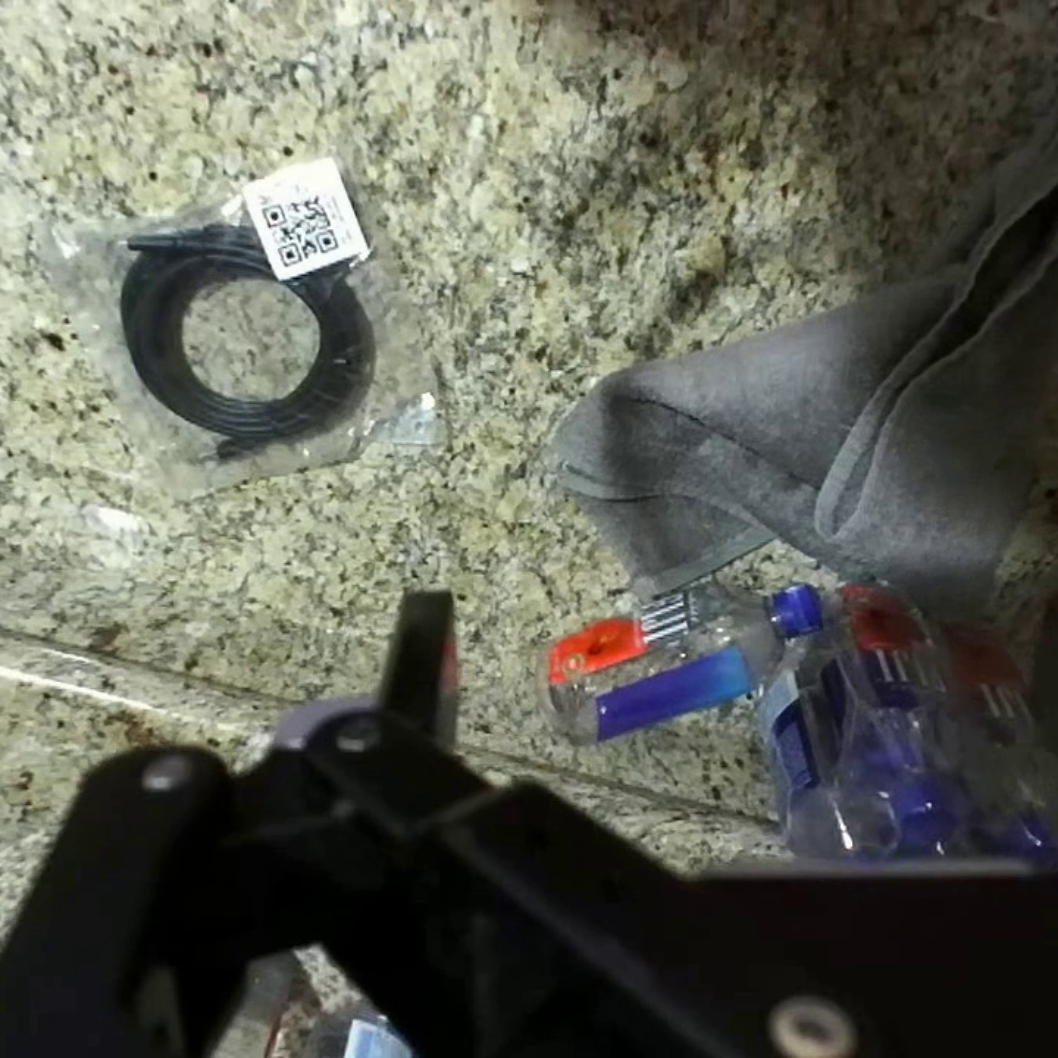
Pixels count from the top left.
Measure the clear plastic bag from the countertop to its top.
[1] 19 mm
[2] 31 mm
2
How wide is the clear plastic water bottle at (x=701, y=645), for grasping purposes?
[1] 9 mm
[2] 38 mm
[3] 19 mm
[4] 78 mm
4
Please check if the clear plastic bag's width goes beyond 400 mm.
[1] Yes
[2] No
2
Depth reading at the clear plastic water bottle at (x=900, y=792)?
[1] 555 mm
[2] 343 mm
1
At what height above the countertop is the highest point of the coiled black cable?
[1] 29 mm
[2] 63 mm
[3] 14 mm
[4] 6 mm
1
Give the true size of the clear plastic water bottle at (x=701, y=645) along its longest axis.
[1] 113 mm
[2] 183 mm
2
